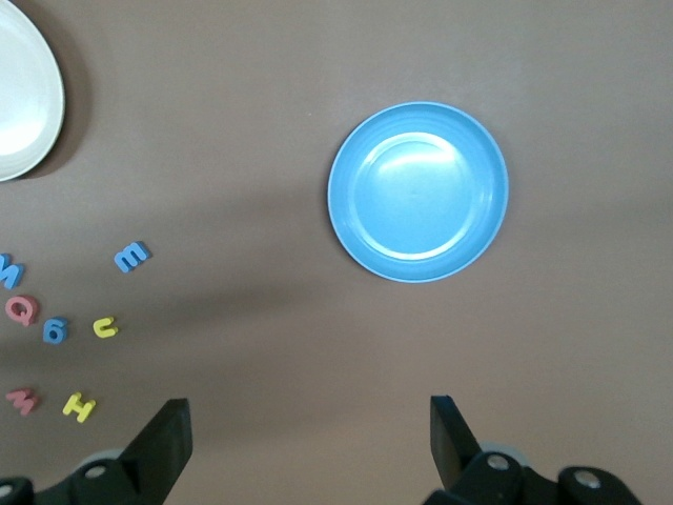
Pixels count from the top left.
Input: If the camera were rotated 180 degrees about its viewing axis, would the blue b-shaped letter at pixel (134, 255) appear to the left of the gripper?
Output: no
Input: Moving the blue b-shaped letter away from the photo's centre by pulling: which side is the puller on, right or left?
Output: left
